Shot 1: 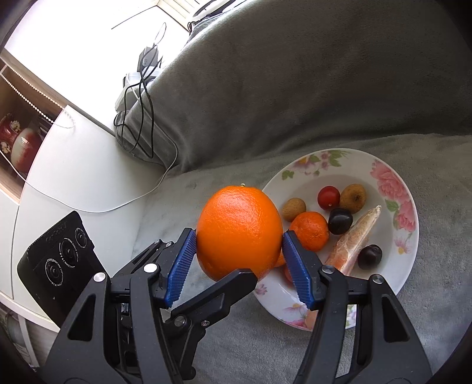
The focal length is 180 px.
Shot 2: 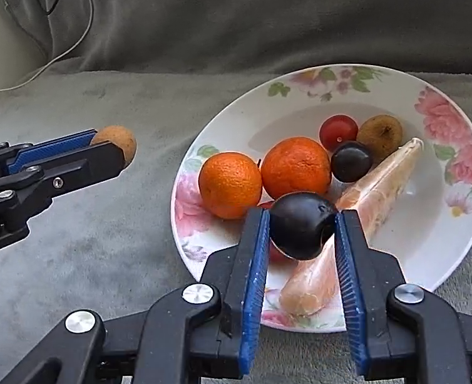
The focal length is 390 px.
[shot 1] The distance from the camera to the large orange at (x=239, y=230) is 0.104 m.
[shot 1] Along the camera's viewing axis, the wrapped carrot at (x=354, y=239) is 0.117 m out.
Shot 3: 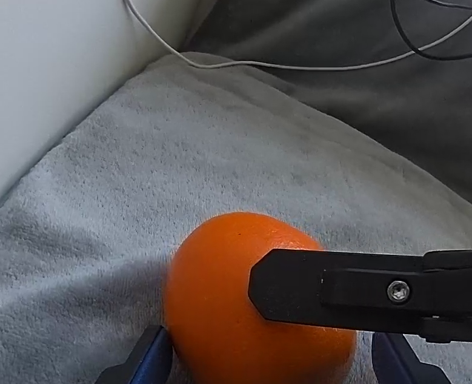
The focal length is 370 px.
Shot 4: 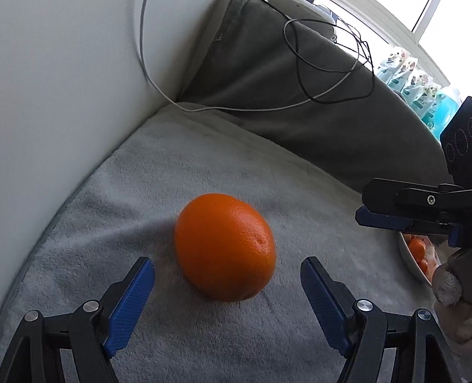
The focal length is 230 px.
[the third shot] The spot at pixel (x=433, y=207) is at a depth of 0.298 m.
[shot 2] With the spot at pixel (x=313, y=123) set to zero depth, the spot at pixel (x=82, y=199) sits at 0.049 m.
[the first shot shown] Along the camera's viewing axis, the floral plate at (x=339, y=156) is 0.167 m out.
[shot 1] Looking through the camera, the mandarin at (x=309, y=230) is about 0.146 m away.
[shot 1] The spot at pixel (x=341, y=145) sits 0.201 m from the camera.
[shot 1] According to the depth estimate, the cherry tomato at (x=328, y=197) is 0.163 m from the camera.
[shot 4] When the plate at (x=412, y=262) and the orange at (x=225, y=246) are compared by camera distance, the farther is the plate.
